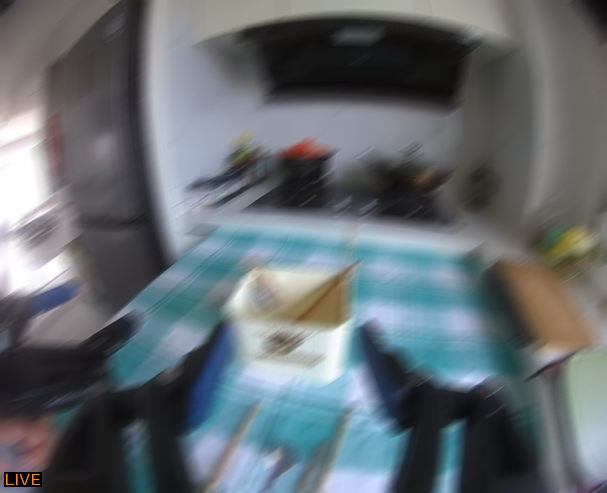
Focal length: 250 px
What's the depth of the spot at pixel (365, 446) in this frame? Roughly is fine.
246 millimeters.
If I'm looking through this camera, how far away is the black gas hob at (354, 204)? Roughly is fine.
919 millimeters.
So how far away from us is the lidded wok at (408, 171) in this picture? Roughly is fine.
772 millimeters.
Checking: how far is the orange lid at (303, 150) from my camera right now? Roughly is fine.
939 millimeters.
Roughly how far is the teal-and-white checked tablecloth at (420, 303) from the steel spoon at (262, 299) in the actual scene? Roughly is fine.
344 millimeters.
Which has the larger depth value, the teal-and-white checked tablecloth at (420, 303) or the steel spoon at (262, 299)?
The teal-and-white checked tablecloth.
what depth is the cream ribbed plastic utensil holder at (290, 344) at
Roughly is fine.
308 millimeters.
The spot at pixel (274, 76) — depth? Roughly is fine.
959 millimeters.
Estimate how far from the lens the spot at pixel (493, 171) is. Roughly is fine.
867 millimeters.
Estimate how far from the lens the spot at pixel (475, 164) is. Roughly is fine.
1003 millimeters.
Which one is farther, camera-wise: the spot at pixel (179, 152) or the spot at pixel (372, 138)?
The spot at pixel (372, 138).
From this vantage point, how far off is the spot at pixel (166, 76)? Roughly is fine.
648 millimeters.
